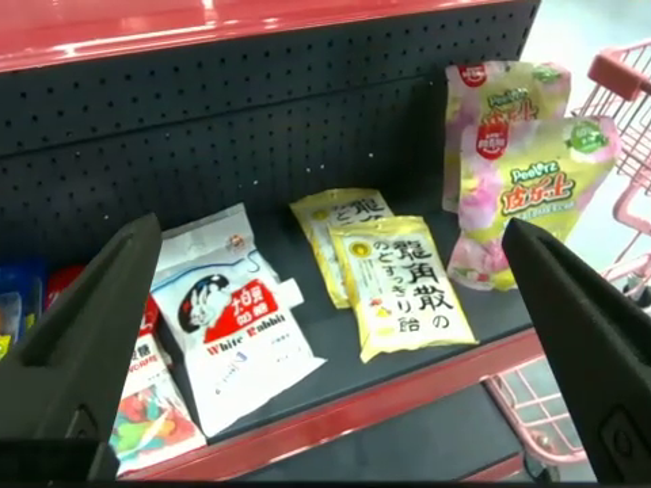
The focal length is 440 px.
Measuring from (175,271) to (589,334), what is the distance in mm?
451

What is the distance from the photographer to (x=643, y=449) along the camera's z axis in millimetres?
81

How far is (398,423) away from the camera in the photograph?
0.83 m

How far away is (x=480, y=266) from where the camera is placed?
1.766 feet

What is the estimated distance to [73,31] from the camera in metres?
0.13

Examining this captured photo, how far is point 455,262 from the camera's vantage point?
55.3 centimetres

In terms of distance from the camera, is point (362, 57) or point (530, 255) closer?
point (530, 255)

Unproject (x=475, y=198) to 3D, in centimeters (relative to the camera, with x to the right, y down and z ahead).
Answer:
(15.8, -4.7, 48.2)

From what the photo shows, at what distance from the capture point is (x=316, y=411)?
0.45m

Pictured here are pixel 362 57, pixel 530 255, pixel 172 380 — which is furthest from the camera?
pixel 362 57

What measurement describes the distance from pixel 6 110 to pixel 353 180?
42.3 centimetres

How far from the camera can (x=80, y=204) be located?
50.7 centimetres

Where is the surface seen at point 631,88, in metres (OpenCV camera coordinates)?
(0.344, -0.175, 0.523)

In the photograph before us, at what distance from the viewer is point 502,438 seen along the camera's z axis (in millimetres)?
822

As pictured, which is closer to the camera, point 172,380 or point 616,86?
point 172,380

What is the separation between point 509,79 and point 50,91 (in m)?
0.53

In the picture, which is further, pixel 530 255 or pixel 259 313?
pixel 259 313

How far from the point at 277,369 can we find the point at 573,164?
376 millimetres

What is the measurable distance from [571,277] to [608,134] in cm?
45.9

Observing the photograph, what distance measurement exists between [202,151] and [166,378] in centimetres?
26.4

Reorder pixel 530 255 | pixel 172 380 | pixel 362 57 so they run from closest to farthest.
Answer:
pixel 530 255
pixel 172 380
pixel 362 57

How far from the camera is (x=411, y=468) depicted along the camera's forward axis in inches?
30.90

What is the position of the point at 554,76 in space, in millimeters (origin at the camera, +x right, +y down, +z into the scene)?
(295, -216, 595)
